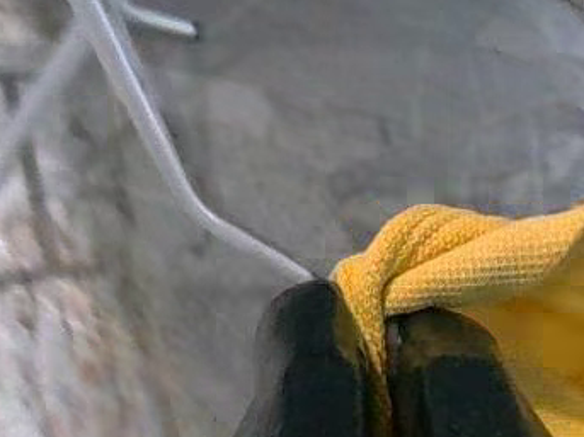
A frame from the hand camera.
The spot at x=515, y=238 is how far from the camera? (in meters)
Around 0.086 m.

Depth of the spot at x=438, y=425 from the viewer? (in meters)
Maybe 0.062 m.

If you measured from the camera, would the spot at x=137, y=301 or the spot at x=101, y=150 be closer?
The spot at x=137, y=301, by the look of it.

